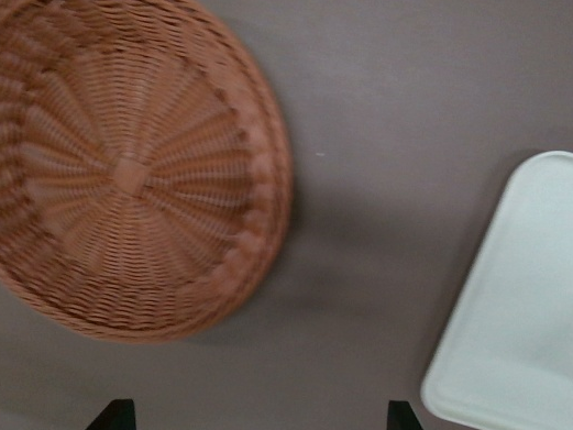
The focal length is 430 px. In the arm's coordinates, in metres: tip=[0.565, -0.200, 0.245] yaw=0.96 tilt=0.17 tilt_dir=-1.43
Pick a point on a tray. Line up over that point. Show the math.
Tray: pixel (558, 318)
Going straight down, the gripper lands at: (315, 252)
Error right in the image ≈ 0.220 m
Error up in the image ≈ -0.057 m
Image right, in the arm's axes = (cos(yaw), sin(yaw)) = (cos(0.96), sin(0.96)) = (0.574, 0.819)
Image up, in the arm's axes = (-sin(yaw), cos(yaw)) = (-0.819, 0.574)
Move = error right × image right + error up × image up = 0.220 × (0.574, 0.819) + (-0.057) × (-0.819, 0.574) = (0.173, 0.147) m
Goal = tip + move = (0.565, -0.200) + (0.173, 0.147) = (0.738, -0.053) m
Distance to move = √(0.173² + 0.147²) = 0.227 m
Lined up already (within 0.02 m)? 0.227 ≥ 0.02, so no
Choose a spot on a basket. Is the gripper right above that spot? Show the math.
Basket: pixel (119, 164)
Going straight down, the gripper lands at: (315, 252)
Error right in the image ≈ -0.175 m
Error up in the image ≈ 0.080 m
Image right, in the arm's axes = (cos(yaw), sin(yaw)) = (cos(0.96), sin(0.96)) = (0.574, 0.819)
Image up, in the arm's axes = (-sin(yaw), cos(yaw)) = (-0.819, 0.574)
Move = error right × image right + error up × image up = -0.175 × (0.574, 0.819) + 0.080 × (-0.819, 0.574) = (-0.166, -0.097) m
Goal = tip + move = (0.565, -0.200) + (-0.166, -0.097) = (0.399, -0.297) m
Distance to move = √((-0.166)² + (-0.097)²) = 0.192 m
Lined up (within 0.02 m)? 0.192 ≥ 0.02, so no
